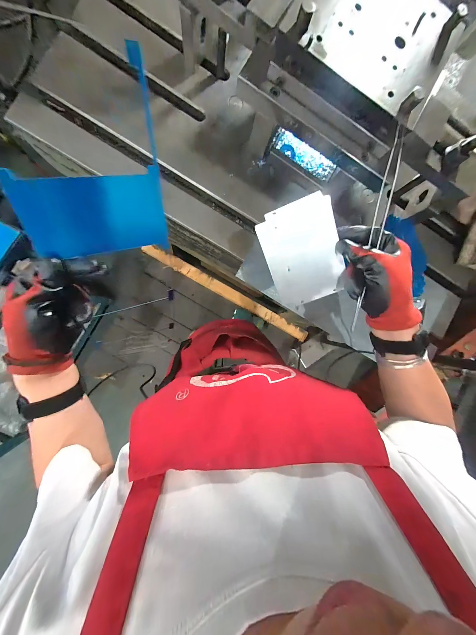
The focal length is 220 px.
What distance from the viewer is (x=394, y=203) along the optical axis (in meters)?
0.551

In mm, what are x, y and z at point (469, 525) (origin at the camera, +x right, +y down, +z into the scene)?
(187, 168, 180)

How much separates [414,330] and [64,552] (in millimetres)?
409

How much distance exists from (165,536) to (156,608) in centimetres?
3.0

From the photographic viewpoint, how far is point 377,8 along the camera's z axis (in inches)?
12.77

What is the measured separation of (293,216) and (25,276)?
326 mm

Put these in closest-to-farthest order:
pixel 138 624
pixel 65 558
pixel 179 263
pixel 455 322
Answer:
pixel 138 624, pixel 65 558, pixel 455 322, pixel 179 263

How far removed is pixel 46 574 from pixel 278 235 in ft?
1.224

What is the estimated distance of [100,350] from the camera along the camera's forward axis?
116.1cm

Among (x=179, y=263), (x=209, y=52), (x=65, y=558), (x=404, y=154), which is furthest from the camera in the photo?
(x=179, y=263)

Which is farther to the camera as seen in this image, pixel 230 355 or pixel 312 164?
pixel 312 164

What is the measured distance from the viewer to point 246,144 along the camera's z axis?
47.8cm

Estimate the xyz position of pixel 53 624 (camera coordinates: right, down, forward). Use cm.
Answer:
(-10.3, 17.2, 12.5)

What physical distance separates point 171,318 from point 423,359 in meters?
1.136

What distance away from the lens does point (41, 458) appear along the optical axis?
11.13 inches

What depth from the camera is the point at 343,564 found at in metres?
0.148

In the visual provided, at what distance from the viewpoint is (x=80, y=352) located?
1.133m

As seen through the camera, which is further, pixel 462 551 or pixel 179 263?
pixel 179 263

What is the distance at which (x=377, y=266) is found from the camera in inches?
10.70

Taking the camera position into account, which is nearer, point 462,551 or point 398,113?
point 462,551

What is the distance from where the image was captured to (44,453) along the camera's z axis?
11.13 inches

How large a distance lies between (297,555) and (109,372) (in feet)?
4.091

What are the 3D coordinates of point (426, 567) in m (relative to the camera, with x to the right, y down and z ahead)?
(0.128, 0.170, 0.152)
